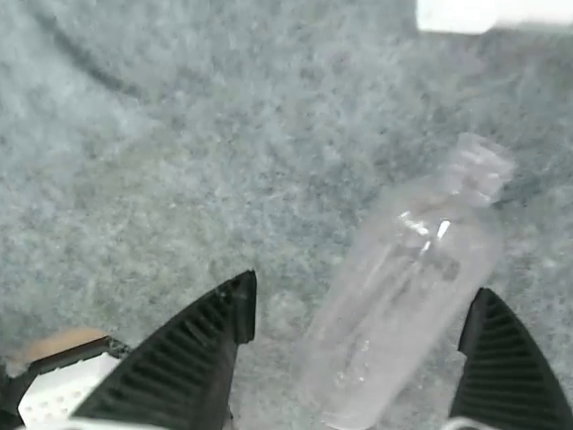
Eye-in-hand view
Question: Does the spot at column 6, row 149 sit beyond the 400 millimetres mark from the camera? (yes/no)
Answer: No

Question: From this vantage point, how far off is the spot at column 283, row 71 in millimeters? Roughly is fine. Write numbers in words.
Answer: One hundred forty-nine millimetres

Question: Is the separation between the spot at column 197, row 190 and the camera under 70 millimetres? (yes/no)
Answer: No

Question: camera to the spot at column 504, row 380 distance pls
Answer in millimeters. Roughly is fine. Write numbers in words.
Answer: Ninety millimetres

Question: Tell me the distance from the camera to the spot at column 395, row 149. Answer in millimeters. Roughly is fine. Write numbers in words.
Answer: One hundred fifty-eight millimetres

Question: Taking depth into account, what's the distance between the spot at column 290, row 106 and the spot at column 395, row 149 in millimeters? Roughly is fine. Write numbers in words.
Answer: Forty millimetres

